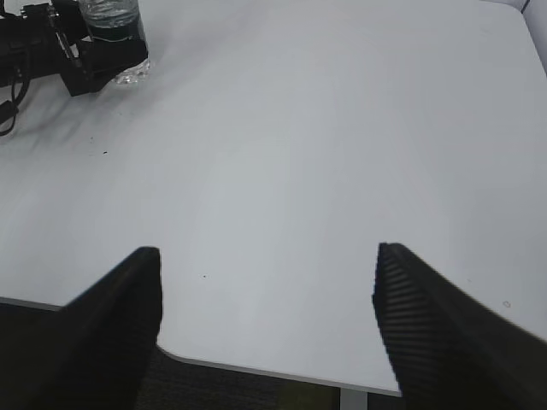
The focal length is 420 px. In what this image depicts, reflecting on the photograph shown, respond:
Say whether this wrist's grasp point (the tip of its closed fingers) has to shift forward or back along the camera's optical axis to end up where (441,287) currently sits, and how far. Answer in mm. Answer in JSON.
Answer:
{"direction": "back", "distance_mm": 29}

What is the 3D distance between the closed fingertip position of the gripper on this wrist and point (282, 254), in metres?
0.26

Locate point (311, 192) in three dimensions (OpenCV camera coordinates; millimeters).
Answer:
(36, 3, 420)

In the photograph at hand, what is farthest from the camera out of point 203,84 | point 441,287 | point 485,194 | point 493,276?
point 203,84

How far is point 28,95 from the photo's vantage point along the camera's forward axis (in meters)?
0.48

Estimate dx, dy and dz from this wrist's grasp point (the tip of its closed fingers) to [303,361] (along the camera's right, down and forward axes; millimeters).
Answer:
(23, 107, 204)

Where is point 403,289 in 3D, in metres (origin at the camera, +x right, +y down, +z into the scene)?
(0.030, 0.024, 0.099)

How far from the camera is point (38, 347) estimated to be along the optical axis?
0.07 metres

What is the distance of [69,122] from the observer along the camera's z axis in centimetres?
45.7

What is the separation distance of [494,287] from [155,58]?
0.45 m

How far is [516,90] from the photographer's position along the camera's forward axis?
1.740 ft

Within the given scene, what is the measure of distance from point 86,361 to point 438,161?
0.44 m

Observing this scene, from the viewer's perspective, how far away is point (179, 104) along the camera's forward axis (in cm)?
48.4

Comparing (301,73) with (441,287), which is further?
(301,73)

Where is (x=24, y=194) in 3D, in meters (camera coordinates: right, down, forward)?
(-0.238, 0.005, 0.400)

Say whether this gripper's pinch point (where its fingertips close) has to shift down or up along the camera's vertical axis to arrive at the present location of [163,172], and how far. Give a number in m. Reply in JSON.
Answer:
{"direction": "up", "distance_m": 0.042}

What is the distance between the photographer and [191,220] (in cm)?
39.3

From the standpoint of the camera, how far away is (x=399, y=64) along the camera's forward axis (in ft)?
1.79

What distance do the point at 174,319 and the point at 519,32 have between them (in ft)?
1.98

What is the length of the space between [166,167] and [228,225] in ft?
0.31

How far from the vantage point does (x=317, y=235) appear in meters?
0.39

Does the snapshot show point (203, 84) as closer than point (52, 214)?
No

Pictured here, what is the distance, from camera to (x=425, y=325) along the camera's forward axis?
89 mm

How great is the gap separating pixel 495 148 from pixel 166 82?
38.5 centimetres

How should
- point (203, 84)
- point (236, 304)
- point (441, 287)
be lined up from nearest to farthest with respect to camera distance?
point (441, 287) < point (236, 304) < point (203, 84)

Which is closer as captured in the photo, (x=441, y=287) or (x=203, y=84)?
(x=441, y=287)

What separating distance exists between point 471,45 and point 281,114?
0.30 meters
